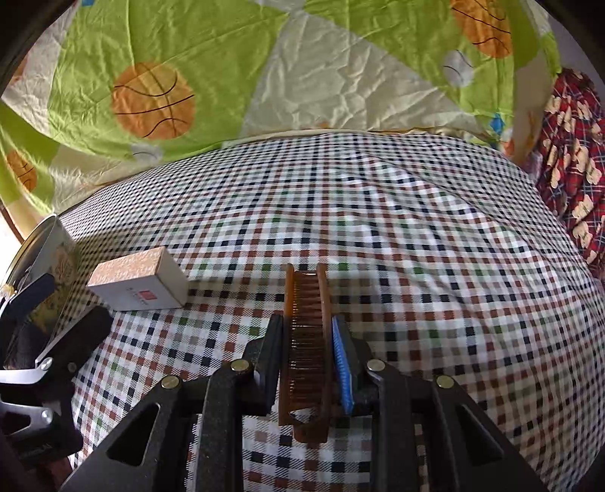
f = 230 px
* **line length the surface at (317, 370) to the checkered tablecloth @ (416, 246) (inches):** 4.8
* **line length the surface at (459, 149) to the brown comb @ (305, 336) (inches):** 13.0
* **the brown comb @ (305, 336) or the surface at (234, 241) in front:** brown comb @ (305, 336)
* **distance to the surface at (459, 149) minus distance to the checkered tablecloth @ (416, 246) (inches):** 3.5
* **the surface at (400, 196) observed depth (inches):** 8.2
